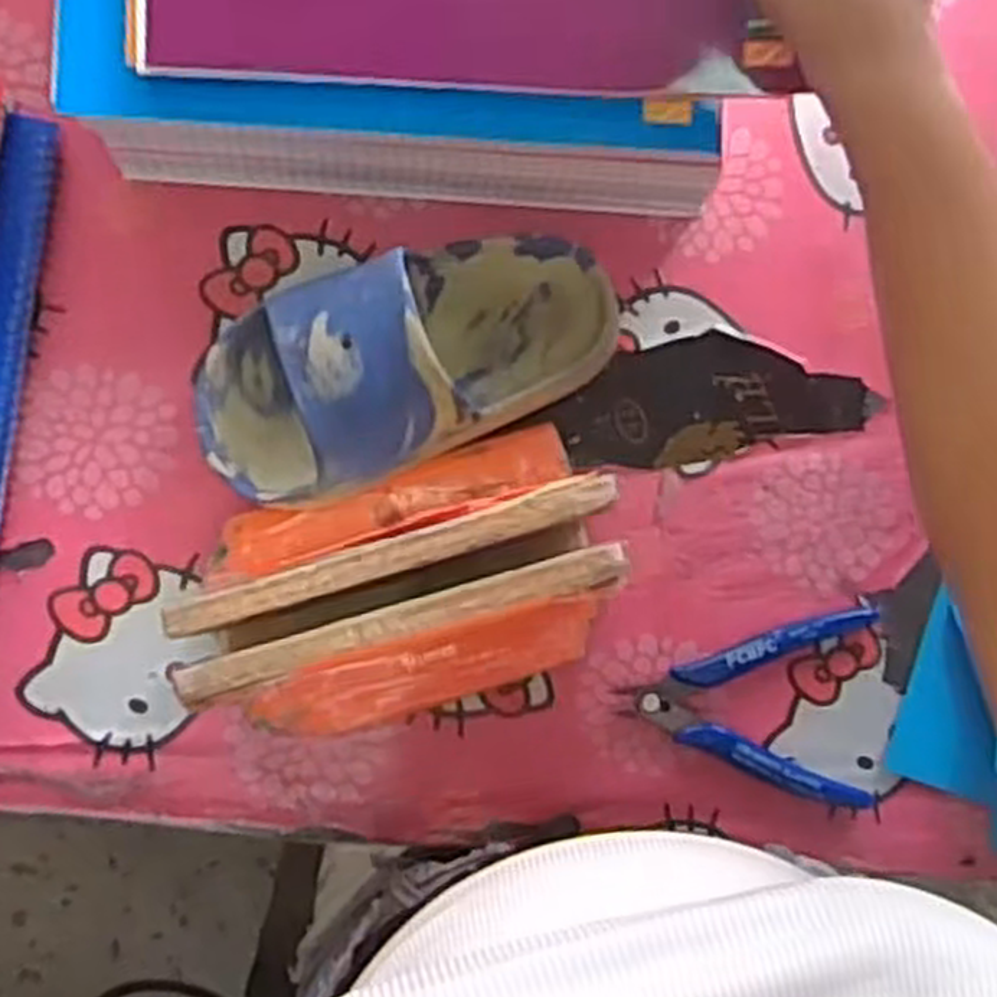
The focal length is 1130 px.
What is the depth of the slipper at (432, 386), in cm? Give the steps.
Edge pixels: (198, 431), (615, 291)
True size across the view ≈ 17.8 cm
Apparent size = √((615 − 198)² + (431 − 291)²) = 440 px
Distance from the camera = focal length × true size ÷ apparent size = 1130 × 17.8 ÷ 440 = 45.7 cm
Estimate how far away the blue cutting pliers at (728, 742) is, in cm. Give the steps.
Edge pixels: (619, 691), (878, 803)
True size across the view ≈ 12.5 cm
Apparent size = √((878 − 619)² + (803 − 691)²) = 282 px
Distance from the camera = focal length × true size ÷ apparent size = 1130 × 12.5 ÷ 282 = 50.1 cm
